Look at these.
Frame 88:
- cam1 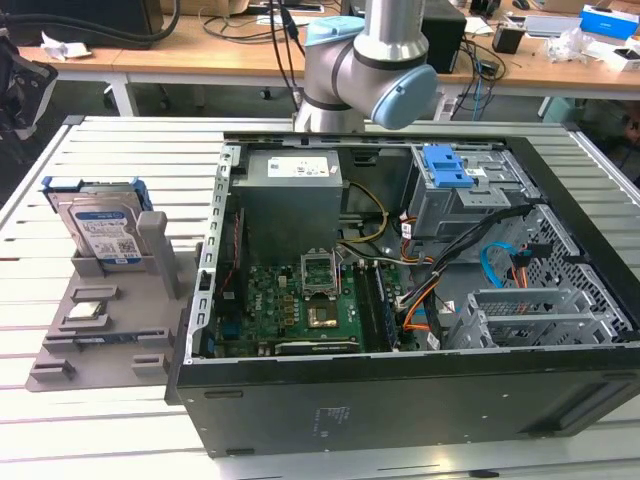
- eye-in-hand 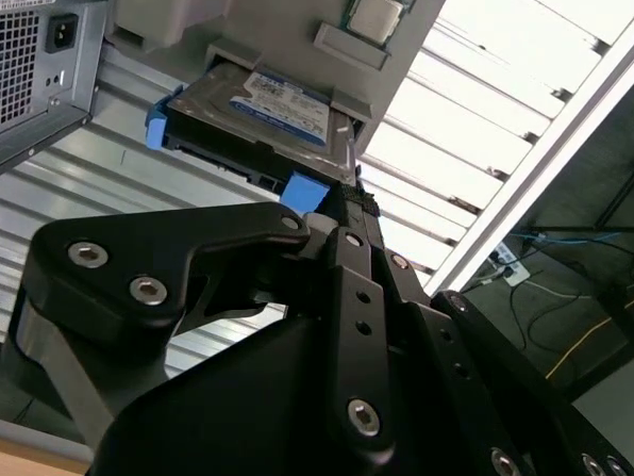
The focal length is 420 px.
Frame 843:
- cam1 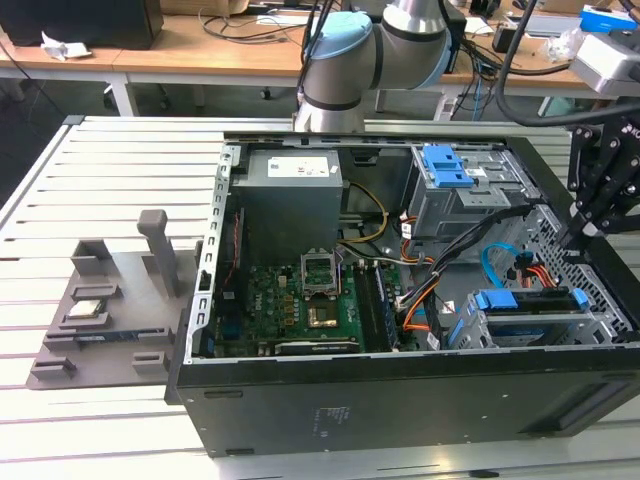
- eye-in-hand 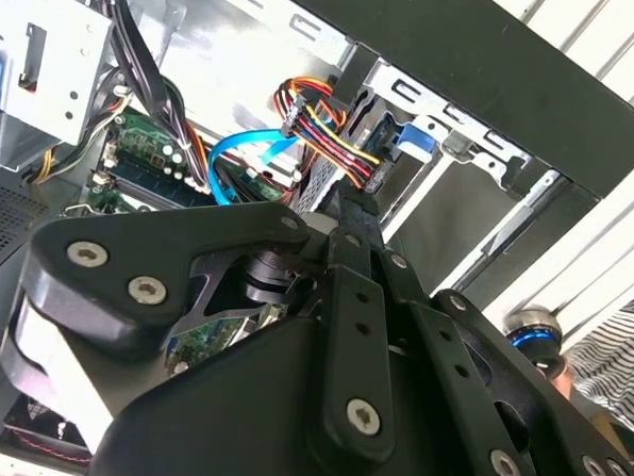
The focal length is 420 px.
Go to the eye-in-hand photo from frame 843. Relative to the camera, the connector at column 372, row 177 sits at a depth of 197 millimetres.
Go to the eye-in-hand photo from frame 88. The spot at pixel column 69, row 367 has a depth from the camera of 68 millimetres.
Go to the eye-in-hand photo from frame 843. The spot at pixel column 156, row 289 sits 73 millimetres from the camera.
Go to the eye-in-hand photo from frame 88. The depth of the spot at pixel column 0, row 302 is 494 millimetres.
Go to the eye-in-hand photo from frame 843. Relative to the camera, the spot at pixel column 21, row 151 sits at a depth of 220 millimetres.
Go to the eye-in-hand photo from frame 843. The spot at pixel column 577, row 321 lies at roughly 465 millimetres from the camera.
